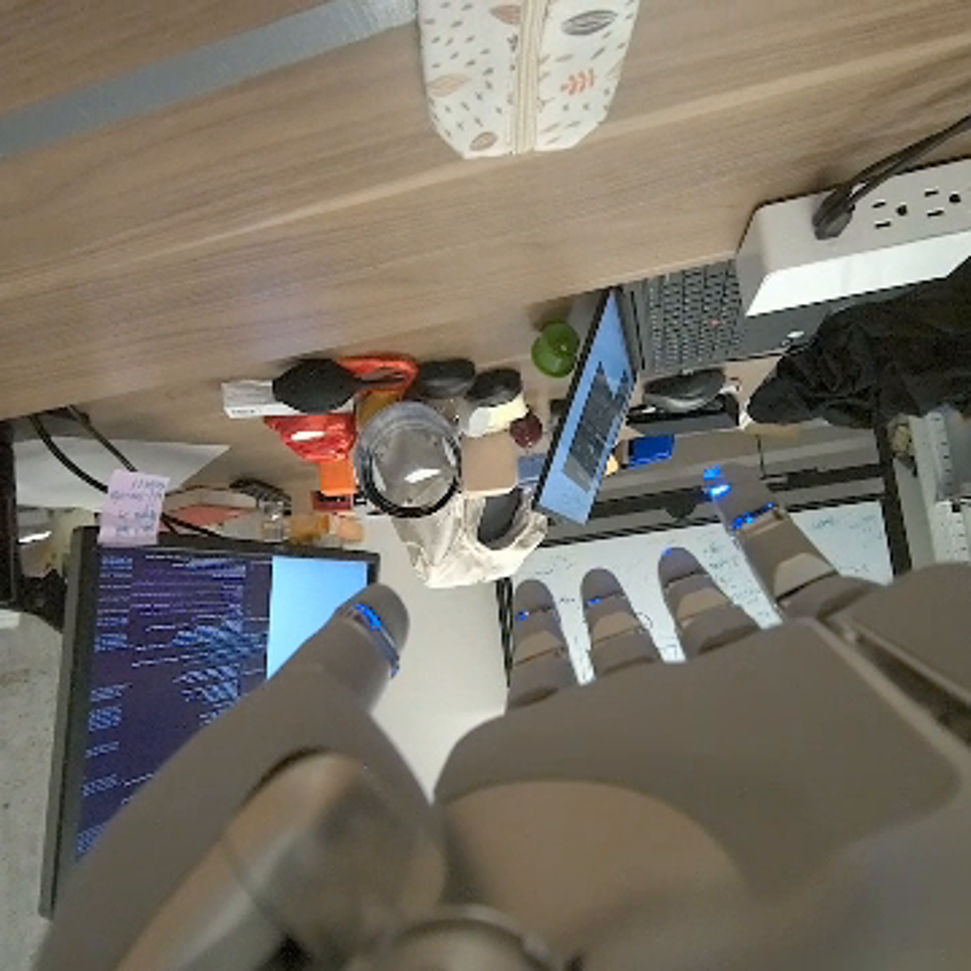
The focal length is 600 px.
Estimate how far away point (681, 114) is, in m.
0.308
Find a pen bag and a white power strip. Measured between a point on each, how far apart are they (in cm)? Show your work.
Pen bag: pixel (519, 57), depth ≈ 24.3 cm
White power strip: pixel (926, 217), depth ≈ 37.4 cm
Offset in the image plane ≈ 25.9 cm
Depth offset = 37.4 - 24.3 = 13.1 cm
Distance = √(offset in the image plane² + depth offset²) = √(25.9² + 13.1²) = 29.0 cm
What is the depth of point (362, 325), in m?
0.489
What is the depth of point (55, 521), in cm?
114.8
